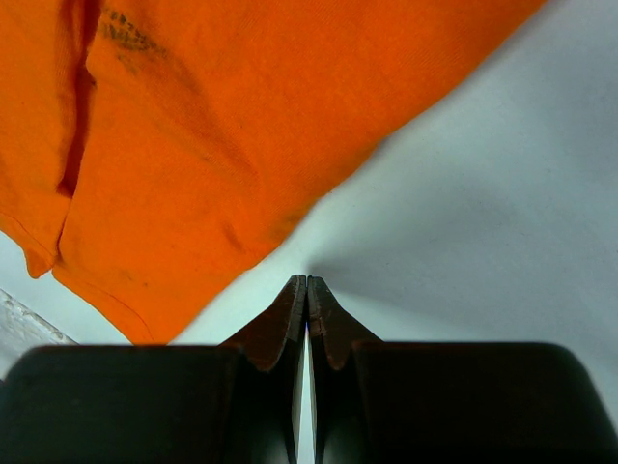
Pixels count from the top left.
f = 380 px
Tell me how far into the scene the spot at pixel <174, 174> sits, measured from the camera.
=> 14.5 cm.
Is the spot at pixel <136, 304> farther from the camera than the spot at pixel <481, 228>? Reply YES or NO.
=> YES.
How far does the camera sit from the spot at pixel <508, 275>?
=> 11.8 cm.
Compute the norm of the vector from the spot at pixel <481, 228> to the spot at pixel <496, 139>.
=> 2.8 cm.
